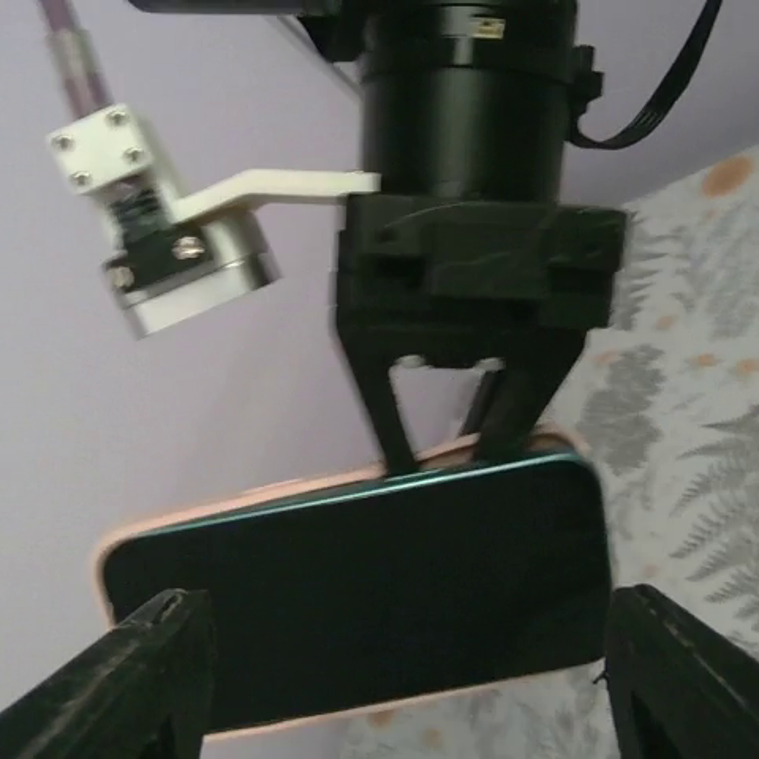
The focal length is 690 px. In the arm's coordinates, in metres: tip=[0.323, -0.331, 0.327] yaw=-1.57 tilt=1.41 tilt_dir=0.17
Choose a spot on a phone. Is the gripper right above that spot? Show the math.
Phone: pixel (353, 593)
Going straight down, the gripper lands: right of the picture
Gap right in the picture ≈ -0.072 m
Gap up in the picture ≈ 0.064 m
Picture right, in the arm's axes = (cos(yaw), sin(yaw)) = (cos(-1.57), sin(-1.57)) = (0.001, -1.000)
Picture up, in the arm's axes = (-sin(yaw), cos(yaw)) = (1.000, 0.001)
Move = gap right × picture right + gap up × picture up = -0.072 × (0.001, -1.000) + 0.064 × (1.000, 0.001) = (0.064, 0.072) m
Target = tip + move = (0.323, -0.331) + (0.064, 0.072) = (0.387, -0.259) m
Length of the move = √(0.064² + 0.072²) = 0.096 m
Lined up (within 0.02 m)? 0.096 ≥ 0.02, so no
